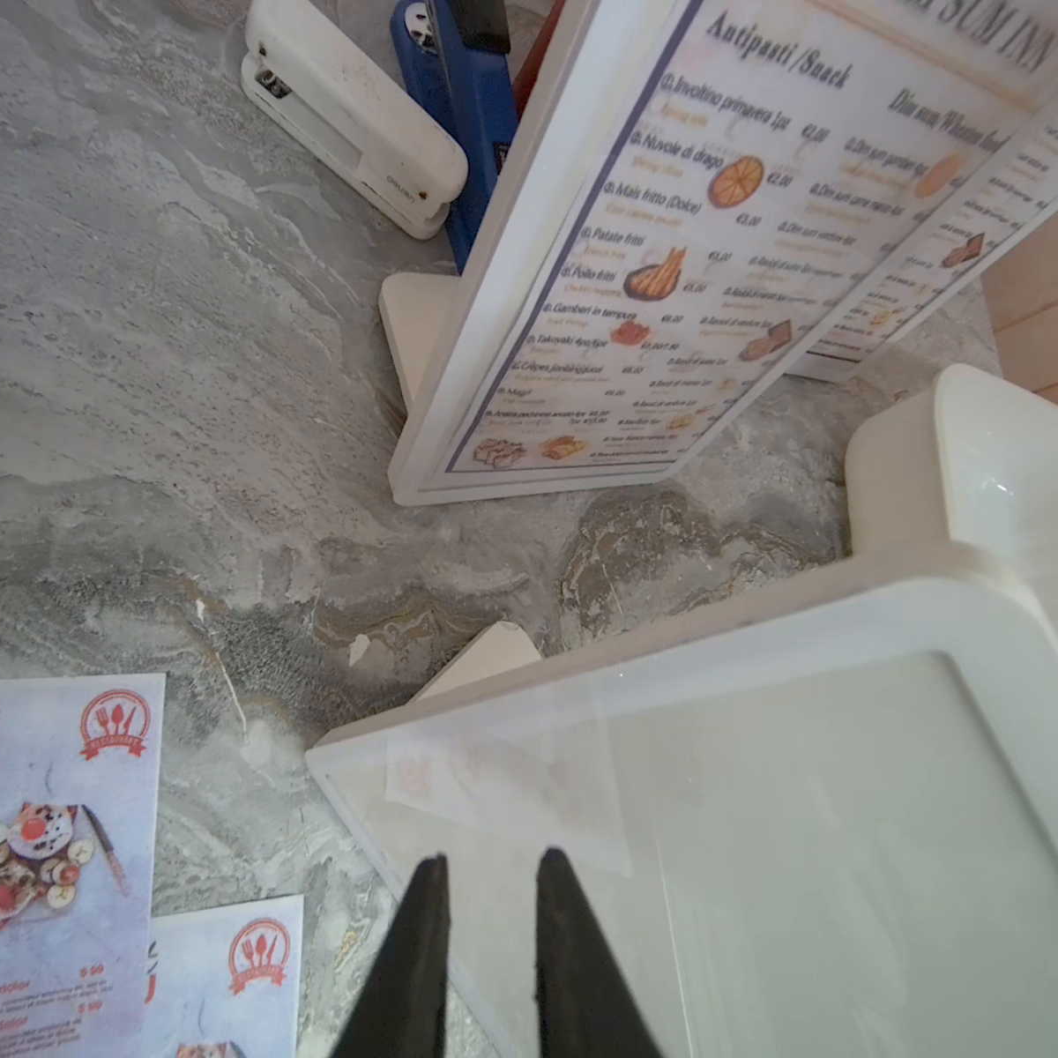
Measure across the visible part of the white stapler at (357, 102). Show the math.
Real size ≈ 4.6 cm
Edge pixels: (310, 152), (385, 73)
Apparent size = sqrt((385 - 310)^2 + (152 - 73)^2) = 109 px
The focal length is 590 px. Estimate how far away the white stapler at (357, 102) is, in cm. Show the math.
Distance = focal length * real size / apparent size = 590 * 4.6 / 109 = 24.9 cm
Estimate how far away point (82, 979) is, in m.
0.19
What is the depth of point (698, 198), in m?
0.16
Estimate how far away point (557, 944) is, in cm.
7.3
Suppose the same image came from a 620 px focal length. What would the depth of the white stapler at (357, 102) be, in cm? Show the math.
Distance = focal length * real size / apparent size = 620 * 4.6 / 109 = 26.2 cm
